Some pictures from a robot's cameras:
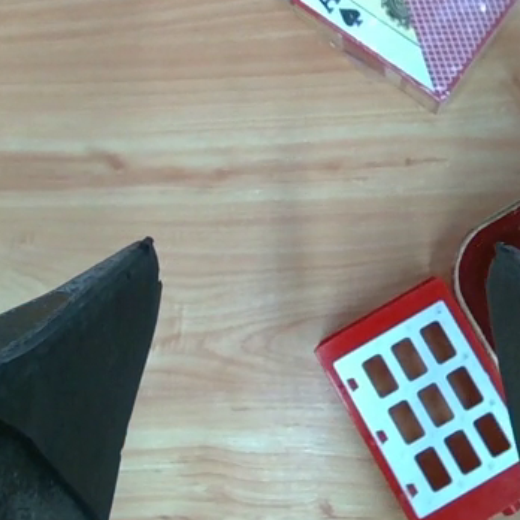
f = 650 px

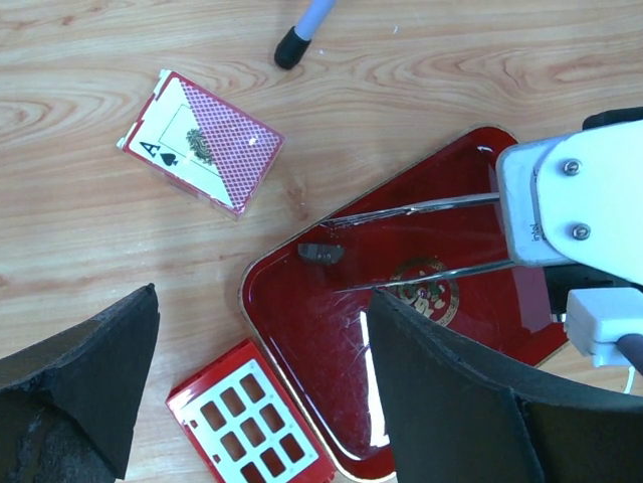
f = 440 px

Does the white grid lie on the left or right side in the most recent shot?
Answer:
left
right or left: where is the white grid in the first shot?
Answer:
right
